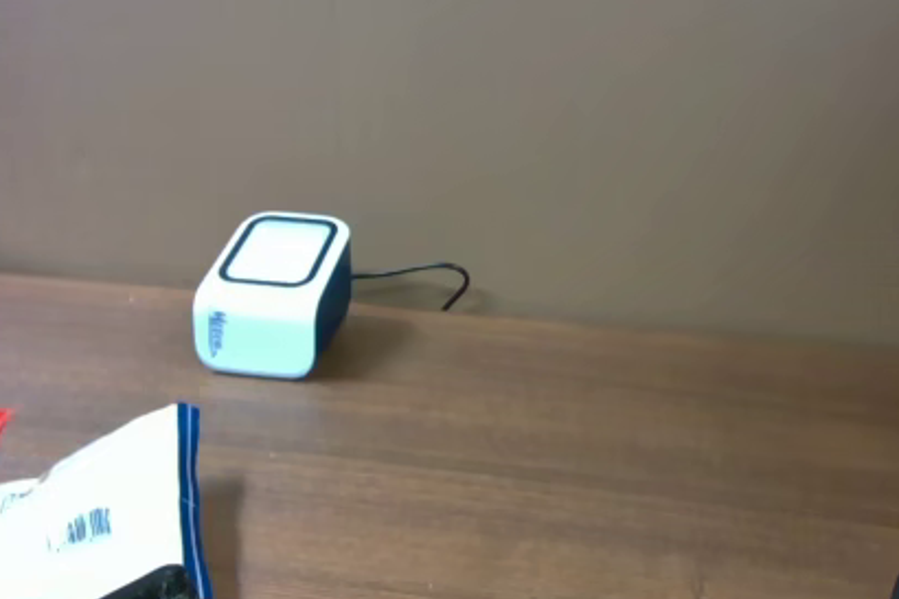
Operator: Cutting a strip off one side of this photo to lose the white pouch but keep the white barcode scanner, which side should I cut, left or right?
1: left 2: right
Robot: 1
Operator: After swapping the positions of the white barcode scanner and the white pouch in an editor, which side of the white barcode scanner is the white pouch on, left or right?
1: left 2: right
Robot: 2
